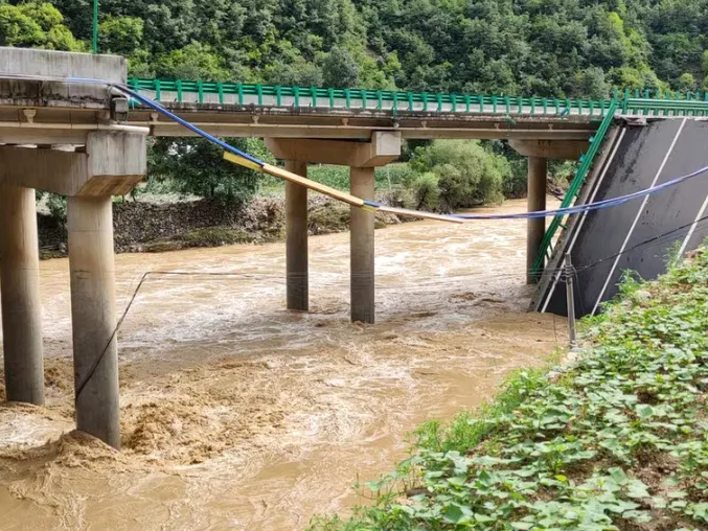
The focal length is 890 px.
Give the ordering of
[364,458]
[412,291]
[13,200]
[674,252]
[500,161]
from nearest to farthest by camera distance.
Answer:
[364,458] < [13,200] < [674,252] < [412,291] < [500,161]

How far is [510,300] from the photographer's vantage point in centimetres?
2670

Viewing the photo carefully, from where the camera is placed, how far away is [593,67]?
67172mm

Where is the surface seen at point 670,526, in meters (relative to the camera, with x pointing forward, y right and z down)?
(5.02, 1.81, 1.49)

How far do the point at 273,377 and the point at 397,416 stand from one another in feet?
12.7

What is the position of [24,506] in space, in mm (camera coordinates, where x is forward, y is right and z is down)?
(11676, -4292, 3144)

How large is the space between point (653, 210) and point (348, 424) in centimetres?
1253

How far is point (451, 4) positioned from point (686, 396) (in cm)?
6874

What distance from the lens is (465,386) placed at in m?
17.6

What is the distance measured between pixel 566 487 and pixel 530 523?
1.87 feet

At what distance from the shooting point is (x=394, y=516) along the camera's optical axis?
572 cm

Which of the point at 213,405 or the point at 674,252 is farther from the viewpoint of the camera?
the point at 674,252

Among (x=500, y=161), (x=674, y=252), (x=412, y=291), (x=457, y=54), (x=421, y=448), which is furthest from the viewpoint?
(x=457, y=54)

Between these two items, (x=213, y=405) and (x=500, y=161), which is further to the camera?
(x=500, y=161)

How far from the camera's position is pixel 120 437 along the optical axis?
14233 millimetres

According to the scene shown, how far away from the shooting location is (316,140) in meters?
25.6

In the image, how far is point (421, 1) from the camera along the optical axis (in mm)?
71690

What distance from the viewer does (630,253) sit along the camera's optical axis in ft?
76.2

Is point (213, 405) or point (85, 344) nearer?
point (85, 344)

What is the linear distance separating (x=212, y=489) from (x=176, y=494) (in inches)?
19.1

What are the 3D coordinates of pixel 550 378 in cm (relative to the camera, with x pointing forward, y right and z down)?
(870, 194, 112)

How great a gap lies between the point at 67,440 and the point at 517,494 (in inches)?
371

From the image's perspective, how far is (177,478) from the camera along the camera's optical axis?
12.5 m
